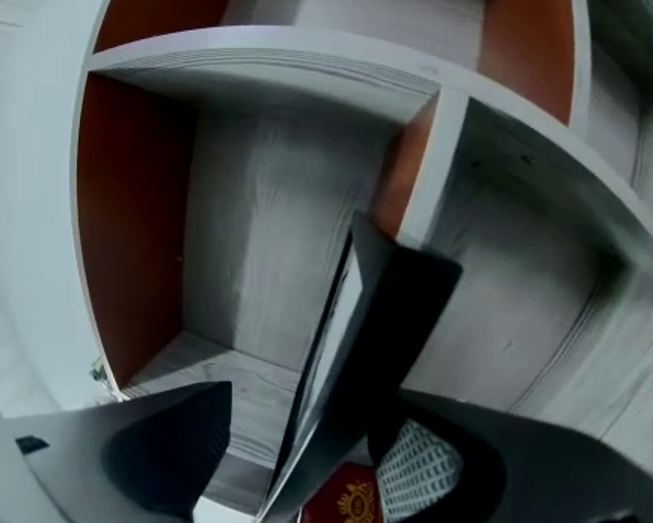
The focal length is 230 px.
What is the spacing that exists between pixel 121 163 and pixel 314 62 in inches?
6.69

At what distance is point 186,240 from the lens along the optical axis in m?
0.25

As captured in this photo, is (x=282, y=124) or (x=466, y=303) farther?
(x=466, y=303)

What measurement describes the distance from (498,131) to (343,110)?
9.8 cm

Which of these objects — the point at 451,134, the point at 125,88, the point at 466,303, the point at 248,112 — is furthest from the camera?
the point at 466,303

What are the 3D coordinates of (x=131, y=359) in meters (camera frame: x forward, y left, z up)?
(0.192, 0.219, -0.111)

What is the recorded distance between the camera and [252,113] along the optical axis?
0.19 metres

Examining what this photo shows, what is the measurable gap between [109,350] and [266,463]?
0.19 m

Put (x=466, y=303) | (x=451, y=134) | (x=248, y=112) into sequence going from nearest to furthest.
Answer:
1. (x=451, y=134)
2. (x=248, y=112)
3. (x=466, y=303)

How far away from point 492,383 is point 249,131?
0.45m

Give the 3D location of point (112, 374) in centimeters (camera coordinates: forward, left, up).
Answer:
(16.2, 22.1, -11.8)

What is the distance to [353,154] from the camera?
0.20 meters

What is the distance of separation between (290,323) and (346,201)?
160mm

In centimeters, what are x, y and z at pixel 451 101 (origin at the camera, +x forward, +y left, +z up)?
(7.5, -5.1, 6.4)

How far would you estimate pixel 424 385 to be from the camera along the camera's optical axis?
28.3 centimetres

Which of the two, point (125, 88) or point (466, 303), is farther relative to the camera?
point (466, 303)

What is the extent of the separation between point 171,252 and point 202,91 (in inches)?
7.12

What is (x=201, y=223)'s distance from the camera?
24.2 centimetres

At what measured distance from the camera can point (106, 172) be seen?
0.12 m

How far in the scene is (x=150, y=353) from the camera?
0.736 feet

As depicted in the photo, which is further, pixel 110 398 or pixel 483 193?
pixel 110 398

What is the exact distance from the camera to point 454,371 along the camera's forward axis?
271mm

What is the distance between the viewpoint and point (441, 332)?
0.831 ft
